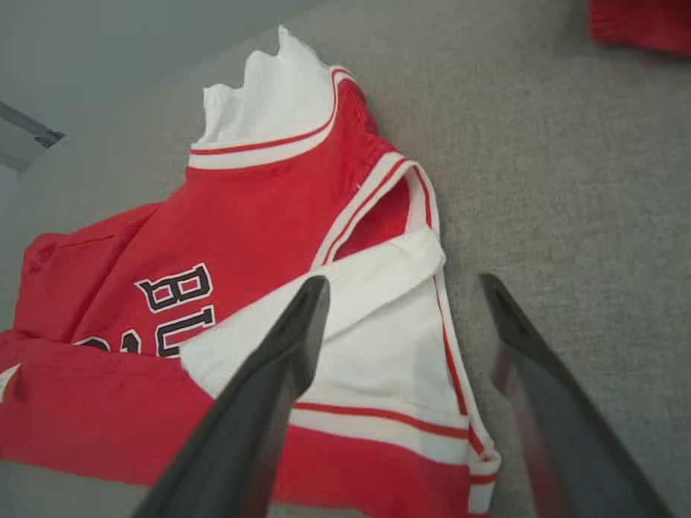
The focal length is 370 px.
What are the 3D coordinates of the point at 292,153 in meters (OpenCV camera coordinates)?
(-0.032, -0.064, 0.229)

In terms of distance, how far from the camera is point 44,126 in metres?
0.987

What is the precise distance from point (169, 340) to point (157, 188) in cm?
14.3

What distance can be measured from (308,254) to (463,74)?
13.3 cm

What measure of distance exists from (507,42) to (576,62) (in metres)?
0.042

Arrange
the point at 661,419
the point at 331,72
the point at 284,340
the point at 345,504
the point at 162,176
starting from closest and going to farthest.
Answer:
1. the point at 284,340
2. the point at 661,419
3. the point at 345,504
4. the point at 331,72
5. the point at 162,176

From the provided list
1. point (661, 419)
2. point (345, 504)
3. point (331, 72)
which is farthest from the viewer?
point (331, 72)

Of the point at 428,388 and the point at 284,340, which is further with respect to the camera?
the point at 428,388

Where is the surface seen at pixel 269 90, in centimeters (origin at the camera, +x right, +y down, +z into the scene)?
(-5.0, -11.3, 25.1)

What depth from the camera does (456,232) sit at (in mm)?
170

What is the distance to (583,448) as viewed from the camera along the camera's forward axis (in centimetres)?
5.6

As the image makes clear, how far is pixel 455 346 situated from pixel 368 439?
5.2 centimetres

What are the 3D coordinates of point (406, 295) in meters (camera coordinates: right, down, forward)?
(0.028, 0.016, 0.166)

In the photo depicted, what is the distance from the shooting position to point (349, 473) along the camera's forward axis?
0.154 metres

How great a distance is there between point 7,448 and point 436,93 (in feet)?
1.344

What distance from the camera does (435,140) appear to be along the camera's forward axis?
0.192m

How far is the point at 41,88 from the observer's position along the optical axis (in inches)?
33.65

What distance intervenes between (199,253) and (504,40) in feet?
0.730

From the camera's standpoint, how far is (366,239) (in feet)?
0.620

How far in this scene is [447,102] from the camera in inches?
7.78

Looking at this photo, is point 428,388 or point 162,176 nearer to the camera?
point 428,388

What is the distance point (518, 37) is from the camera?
18.8 cm

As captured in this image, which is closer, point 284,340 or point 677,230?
point 284,340
